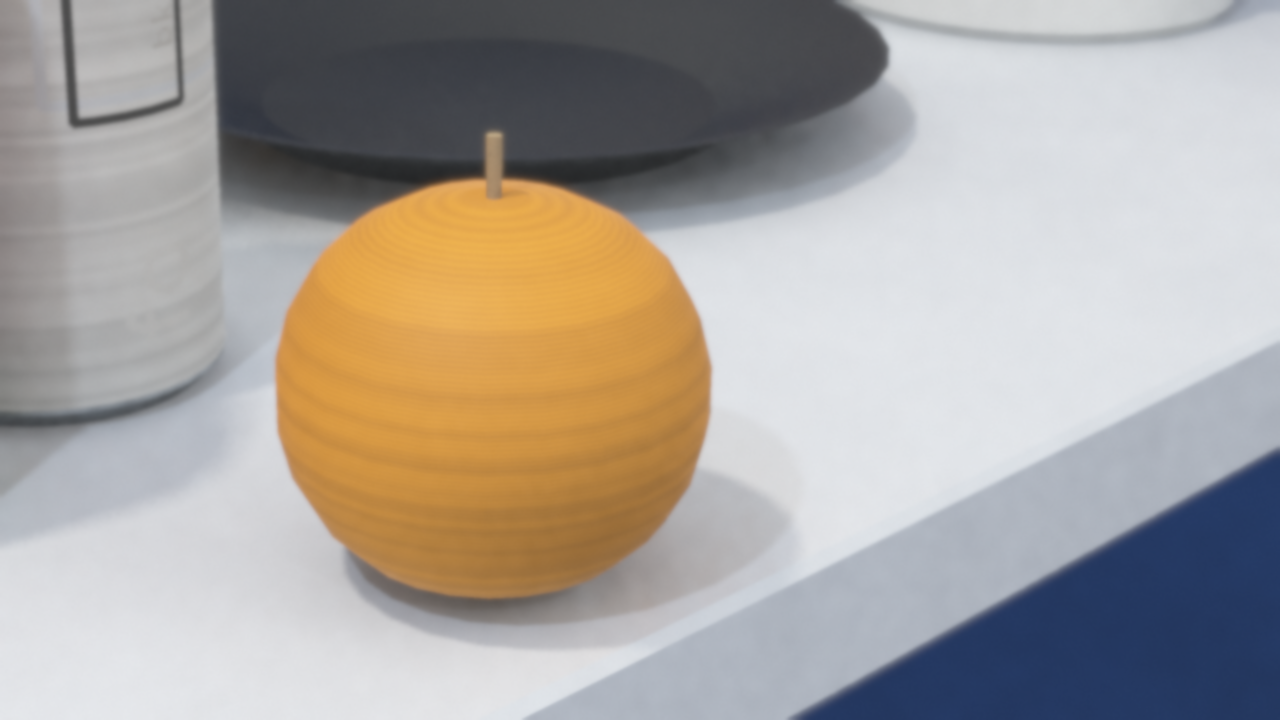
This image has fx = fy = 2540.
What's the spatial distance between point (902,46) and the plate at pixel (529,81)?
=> 12.0 cm
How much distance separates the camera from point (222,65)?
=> 66.2 cm
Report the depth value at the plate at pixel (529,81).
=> 67.2 cm
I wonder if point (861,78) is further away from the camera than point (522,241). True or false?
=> True
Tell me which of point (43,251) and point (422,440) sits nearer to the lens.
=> Point (422,440)
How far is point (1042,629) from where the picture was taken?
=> 105.4 cm
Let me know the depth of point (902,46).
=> 72.8 cm
